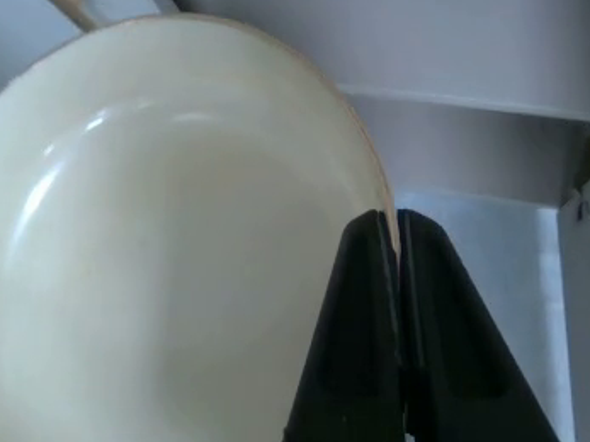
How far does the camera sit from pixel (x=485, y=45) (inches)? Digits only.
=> 18.3
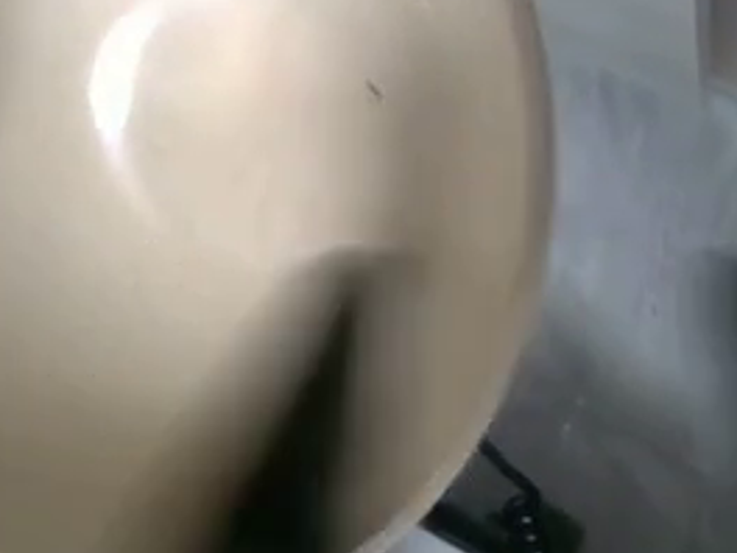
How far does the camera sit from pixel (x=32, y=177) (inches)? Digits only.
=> 7.7
